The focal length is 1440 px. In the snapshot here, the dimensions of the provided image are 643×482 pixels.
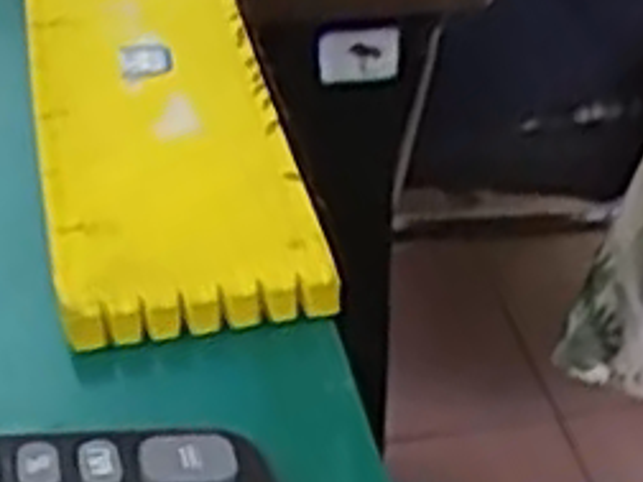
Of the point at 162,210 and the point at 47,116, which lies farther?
the point at 47,116

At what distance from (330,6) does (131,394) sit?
461 millimetres

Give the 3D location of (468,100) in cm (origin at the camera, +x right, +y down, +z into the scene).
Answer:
(11.7, -11.2, 114.4)

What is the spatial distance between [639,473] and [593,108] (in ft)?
1.794

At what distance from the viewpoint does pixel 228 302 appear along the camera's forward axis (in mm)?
418

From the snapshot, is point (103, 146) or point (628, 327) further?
point (628, 327)

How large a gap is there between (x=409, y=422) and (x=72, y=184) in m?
1.046

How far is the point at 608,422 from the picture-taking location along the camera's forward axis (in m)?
1.580

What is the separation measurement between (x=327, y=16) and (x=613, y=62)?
16.93 inches

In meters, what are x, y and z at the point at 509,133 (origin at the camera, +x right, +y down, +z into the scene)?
(0.156, -0.089, 1.187)

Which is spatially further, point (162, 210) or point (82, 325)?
point (162, 210)

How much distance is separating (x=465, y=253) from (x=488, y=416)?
28.2 centimetres

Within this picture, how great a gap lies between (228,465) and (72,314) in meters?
0.081

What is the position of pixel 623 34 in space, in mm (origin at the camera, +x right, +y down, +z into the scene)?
(254, -174, 1195)

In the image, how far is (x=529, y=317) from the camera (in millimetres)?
1742

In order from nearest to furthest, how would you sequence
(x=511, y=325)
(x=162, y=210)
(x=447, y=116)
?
(x=162, y=210) → (x=447, y=116) → (x=511, y=325)

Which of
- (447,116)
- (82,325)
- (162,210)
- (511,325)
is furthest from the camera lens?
(511,325)

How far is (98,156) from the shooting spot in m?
0.482

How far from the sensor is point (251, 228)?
0.441m

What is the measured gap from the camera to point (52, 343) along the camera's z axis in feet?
3.506

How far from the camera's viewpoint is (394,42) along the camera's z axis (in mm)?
887

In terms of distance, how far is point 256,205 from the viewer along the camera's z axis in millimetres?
451

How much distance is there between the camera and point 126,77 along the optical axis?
1.718 feet
